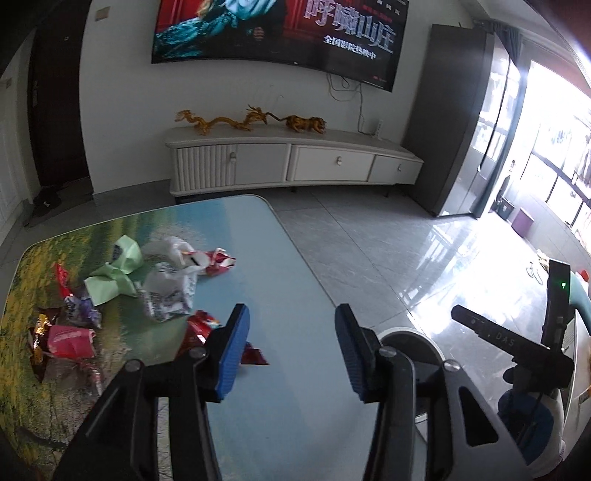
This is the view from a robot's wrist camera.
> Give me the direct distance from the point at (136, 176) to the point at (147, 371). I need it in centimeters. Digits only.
146.3
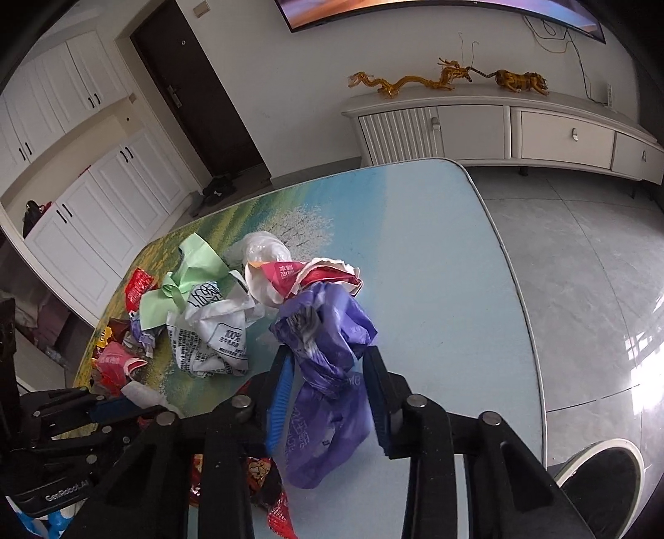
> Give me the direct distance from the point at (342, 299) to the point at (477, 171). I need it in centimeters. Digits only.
119.5
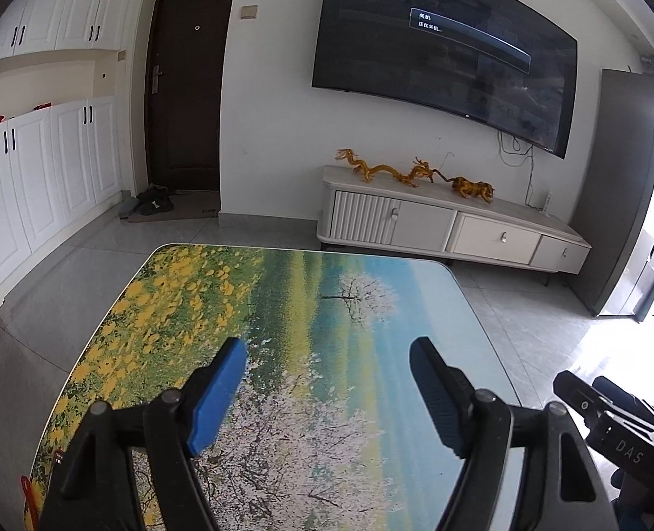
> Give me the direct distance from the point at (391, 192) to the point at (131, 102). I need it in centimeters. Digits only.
207.3
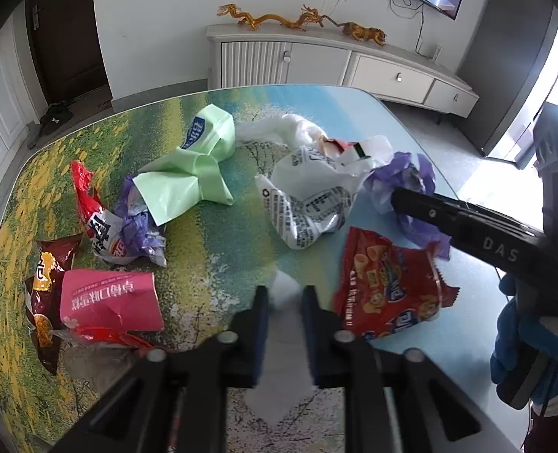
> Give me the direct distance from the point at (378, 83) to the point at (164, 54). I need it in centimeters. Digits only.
112.4
